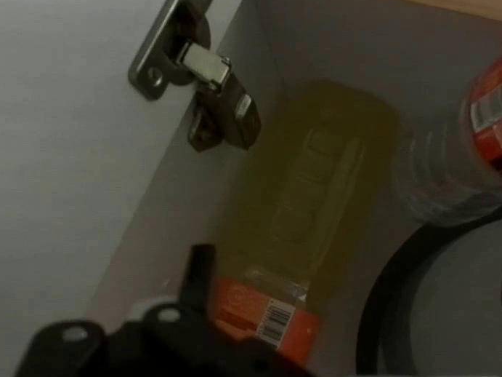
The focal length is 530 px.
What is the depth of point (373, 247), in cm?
38.6
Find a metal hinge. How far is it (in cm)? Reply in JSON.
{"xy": [175, 59], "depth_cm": 24.7}
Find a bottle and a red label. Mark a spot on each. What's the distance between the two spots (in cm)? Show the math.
Bottle: at (314, 173), depth ≈ 34.9 cm
Red label: at (249, 314), depth ≈ 31.9 cm
Offset in the image plane ≈ 9.6 cm
Depth offset = 34.9 - 31.9 = 3.0 cm
Total distance = √(offset in the image plane² + depth offset²) = √(9.6² + 3.0²) = 10.1 cm
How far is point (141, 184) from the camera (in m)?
0.246
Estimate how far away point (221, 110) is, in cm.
27.7
